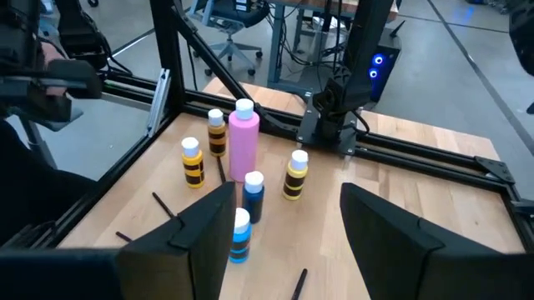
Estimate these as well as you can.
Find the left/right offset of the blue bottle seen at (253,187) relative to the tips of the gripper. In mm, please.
Left: 29 mm

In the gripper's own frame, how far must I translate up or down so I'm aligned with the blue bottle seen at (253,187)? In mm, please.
Down: 136 mm

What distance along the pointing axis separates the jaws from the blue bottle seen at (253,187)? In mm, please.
About 252 mm

